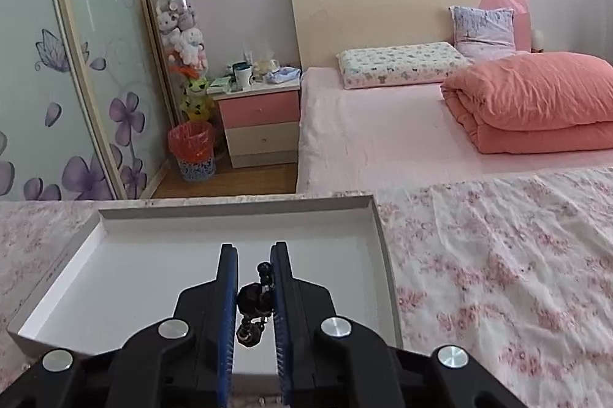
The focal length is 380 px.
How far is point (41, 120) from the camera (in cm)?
129.6
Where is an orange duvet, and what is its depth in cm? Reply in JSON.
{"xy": [542, 100], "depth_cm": 88.9}
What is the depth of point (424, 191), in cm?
42.1
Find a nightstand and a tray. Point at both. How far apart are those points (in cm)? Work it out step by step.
Nightstand: pixel (260, 117), depth ≈ 203.7 cm
Tray: pixel (117, 280), depth ≈ 36.4 cm
Difference across the image ≈ 39.5 cm
Depth difference = 203.7 - 36.4 = 167.3 cm
Total distance = √(difference across the image² + depth difference²) = √(39.5² + 167.3²) = 171.9 cm
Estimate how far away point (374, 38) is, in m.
2.015
